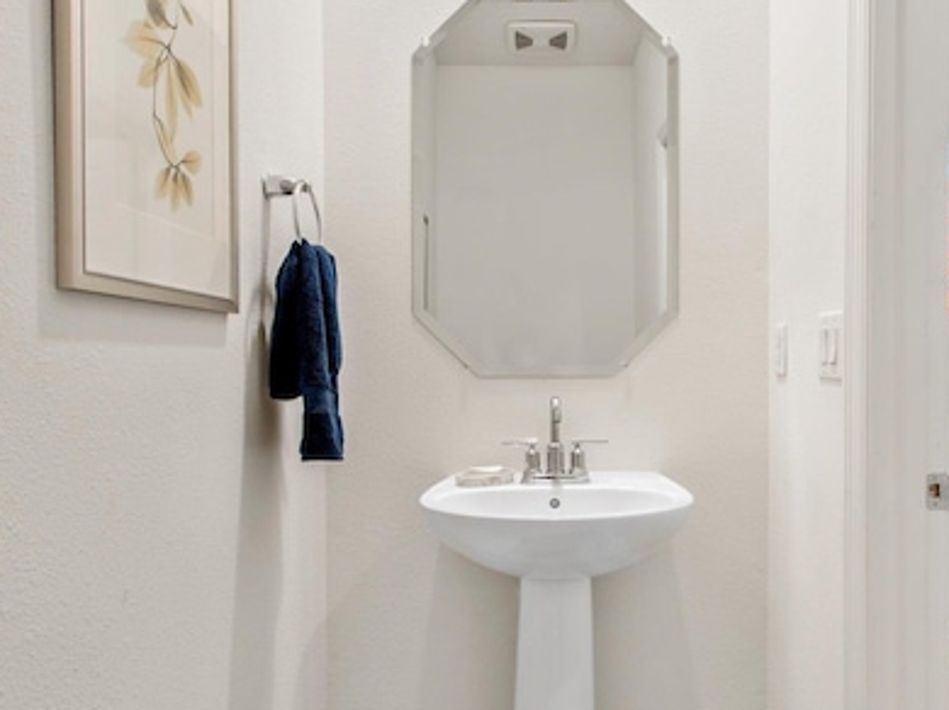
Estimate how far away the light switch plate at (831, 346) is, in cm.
145.8
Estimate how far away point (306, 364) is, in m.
1.500
